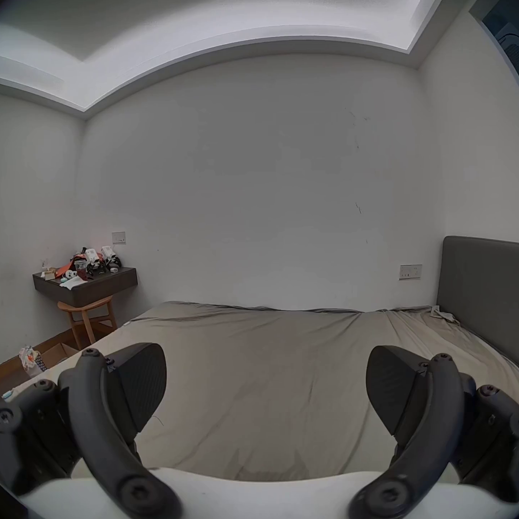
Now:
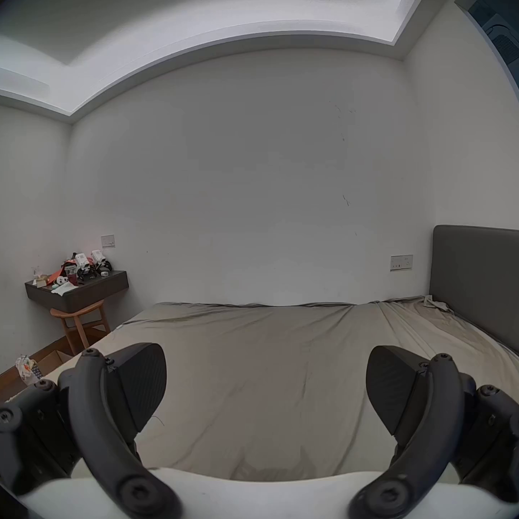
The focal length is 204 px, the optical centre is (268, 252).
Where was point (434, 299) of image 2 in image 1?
[441, 309]
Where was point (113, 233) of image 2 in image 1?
[124, 230]
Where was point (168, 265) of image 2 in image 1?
[179, 264]
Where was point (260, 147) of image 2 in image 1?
[275, 151]
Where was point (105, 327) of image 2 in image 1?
[112, 323]
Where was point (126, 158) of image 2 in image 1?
[140, 156]
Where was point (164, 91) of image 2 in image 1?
[180, 91]
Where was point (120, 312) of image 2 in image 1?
[127, 309]
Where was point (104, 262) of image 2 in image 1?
[114, 258]
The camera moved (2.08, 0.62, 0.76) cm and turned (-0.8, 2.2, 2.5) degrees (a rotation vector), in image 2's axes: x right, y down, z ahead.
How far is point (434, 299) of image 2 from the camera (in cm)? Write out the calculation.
In image 1: (441, 309)
Lens distortion: too large to triangulate
Depth by eye ≈ 105.1 cm
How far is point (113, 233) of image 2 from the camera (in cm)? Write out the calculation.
In image 1: (124, 230)
Lens distortion: too large to triangulate
Depth by eye ≈ 133.3 cm
